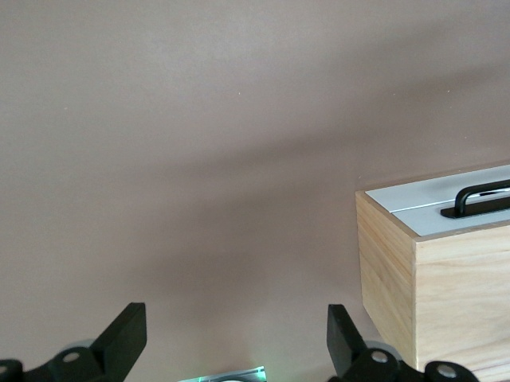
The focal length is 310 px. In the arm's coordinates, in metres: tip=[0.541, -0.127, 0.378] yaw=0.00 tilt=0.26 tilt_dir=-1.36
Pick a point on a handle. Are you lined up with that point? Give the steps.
Handle: pixel (463, 210)
Going straight down, the gripper lands at: (237, 156)
Error right in the image ≈ 0.295 m
Error up in the image ≈ -0.047 m
Image right, in the arm's axes = (cos(yaw), sin(yaw)) = (cos(0.00), sin(0.00)) = (1.000, 0.000)
Image up, in the arm's axes = (-sin(yaw), cos(yaw)) = (0.000, 1.000)
Move = error right × image right + error up × image up = 0.295 × (1.000, 0.000) + (-0.047) × (0.000, 1.000) = (0.295, -0.047) m
New position = tip + move = (0.541, -0.127) + (0.295, -0.047) = (0.836, -0.174) m
Length of the move = √(0.295² + (-0.047)²) = 0.299 m
Lined up (within 0.02 m)? 0.299 ≥ 0.02, so no
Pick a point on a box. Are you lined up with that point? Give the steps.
Box: pixel (436, 270)
Going straight down, the gripper lands at: (237, 156)
Error right in the image ≈ 0.237 m
Error up in the image ≈ -0.103 m
Image right, in the arm's axes = (cos(yaw), sin(yaw)) = (cos(0.00), sin(0.00)) = (1.000, 0.000)
Image up, in the arm's axes = (-sin(yaw), cos(yaw)) = (0.000, 1.000)
Move = error right × image right + error up × image up = 0.237 × (1.000, 0.000) + (-0.103) × (0.000, 1.000) = (0.237, -0.103) m
New position = tip + move = (0.541, -0.127) + (0.237, -0.103) = (0.778, -0.230) m
Length of the move = √(0.237² + (-0.103)²) = 0.258 m
Lined up (within 0.02 m)? 0.258 ≥ 0.02, so no
